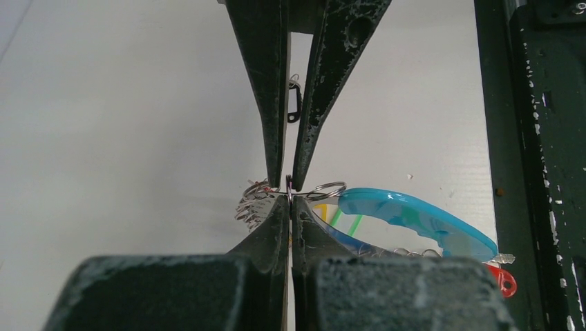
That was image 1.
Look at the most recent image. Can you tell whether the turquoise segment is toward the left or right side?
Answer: right
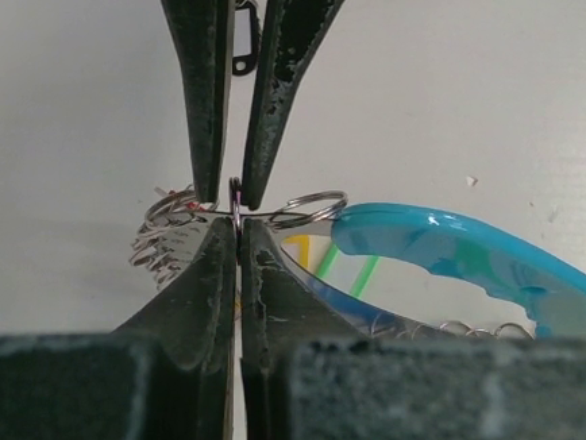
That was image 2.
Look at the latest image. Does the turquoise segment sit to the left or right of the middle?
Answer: right
